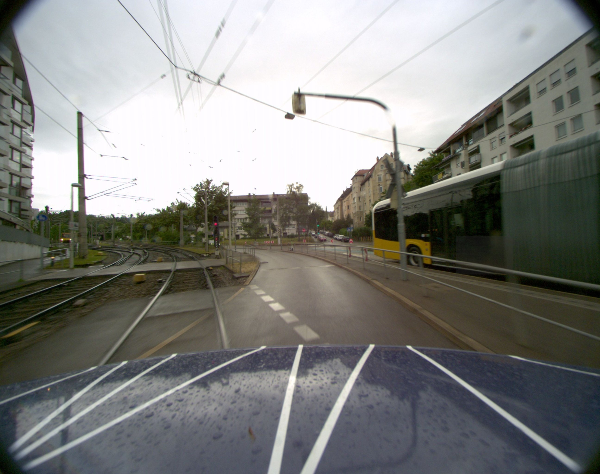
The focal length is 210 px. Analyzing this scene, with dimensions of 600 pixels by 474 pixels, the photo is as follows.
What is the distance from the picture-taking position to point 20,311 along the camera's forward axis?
6017mm

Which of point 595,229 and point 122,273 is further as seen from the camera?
point 122,273

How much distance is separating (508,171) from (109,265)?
22.4 metres

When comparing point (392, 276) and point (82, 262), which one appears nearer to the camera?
point (392, 276)

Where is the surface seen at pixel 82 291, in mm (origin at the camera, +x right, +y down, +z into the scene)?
(-8612, 2063, 8312)

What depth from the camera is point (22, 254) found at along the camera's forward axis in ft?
49.9

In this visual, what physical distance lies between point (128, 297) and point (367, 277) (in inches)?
316

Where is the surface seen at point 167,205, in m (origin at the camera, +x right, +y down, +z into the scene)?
(-33.17, -8.44, 52.42)

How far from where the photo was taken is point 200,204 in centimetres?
2903

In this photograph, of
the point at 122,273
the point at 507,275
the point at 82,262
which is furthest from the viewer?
the point at 82,262

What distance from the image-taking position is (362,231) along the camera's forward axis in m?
50.6

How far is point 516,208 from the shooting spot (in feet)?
16.8

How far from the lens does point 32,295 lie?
7739 mm

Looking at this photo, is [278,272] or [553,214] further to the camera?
[278,272]

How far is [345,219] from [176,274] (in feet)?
227

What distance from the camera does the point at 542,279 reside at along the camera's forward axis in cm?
474

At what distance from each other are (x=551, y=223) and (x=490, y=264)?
1.60 m

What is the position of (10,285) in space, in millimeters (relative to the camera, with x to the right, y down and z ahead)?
(-12066, 1901, 8732)

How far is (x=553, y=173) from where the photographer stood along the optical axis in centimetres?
450

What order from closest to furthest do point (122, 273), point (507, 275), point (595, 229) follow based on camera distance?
point (595, 229) → point (507, 275) → point (122, 273)

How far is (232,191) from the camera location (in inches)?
1200

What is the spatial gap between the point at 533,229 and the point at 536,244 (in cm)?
38

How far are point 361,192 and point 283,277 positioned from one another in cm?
6330
